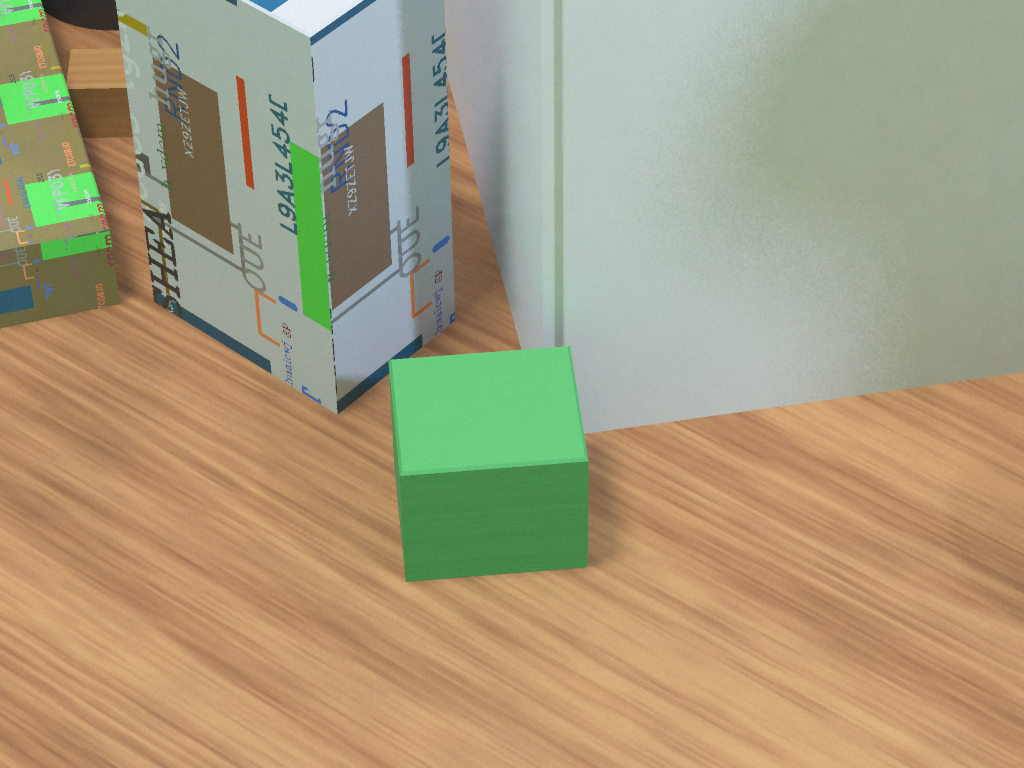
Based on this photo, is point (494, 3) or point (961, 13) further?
point (494, 3)

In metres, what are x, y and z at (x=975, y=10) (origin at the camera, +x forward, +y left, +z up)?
(0.936, -0.141, 0.114)

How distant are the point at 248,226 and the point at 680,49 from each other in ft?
0.555

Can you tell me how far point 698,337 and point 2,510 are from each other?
23.6 cm

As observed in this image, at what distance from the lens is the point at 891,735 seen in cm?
94.0

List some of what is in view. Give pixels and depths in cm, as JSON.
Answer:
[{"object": "block", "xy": [489, 463], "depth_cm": 95.3}]

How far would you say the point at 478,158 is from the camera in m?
1.110

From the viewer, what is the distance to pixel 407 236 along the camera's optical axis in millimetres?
1023

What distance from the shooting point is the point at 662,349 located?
101.3cm

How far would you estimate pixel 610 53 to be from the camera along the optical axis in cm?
92.2

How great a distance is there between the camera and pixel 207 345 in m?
1.067

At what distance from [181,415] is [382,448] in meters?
0.071

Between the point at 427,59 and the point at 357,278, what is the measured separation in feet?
0.256

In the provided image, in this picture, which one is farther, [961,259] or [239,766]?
[961,259]

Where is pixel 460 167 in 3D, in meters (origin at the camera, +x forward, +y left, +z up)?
(1.133, 0.019, 0.080)

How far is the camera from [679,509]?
3.308 ft

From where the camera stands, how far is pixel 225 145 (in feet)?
3.258

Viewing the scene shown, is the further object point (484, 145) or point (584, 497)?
point (484, 145)
